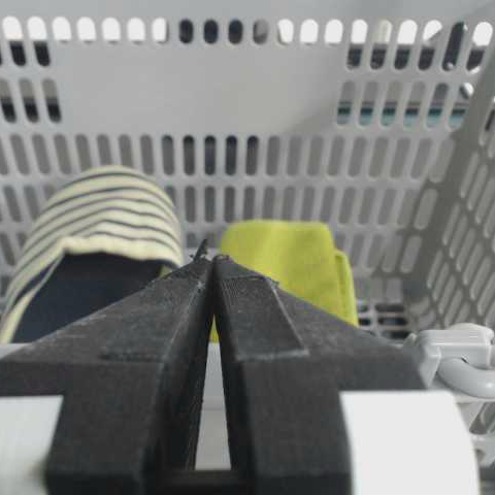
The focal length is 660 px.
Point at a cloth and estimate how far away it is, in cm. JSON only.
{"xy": [295, 263], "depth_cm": 43.3}
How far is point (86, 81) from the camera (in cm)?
43.6
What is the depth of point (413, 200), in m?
0.51
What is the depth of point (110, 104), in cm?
44.8
